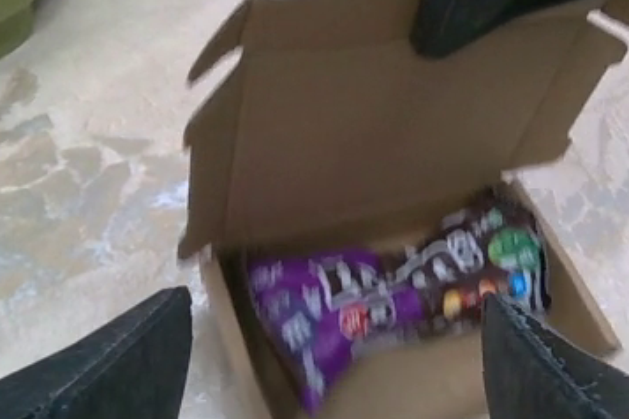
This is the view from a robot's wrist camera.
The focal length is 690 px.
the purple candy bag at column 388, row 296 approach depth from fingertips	5.2 centimeters
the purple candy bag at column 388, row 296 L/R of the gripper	right
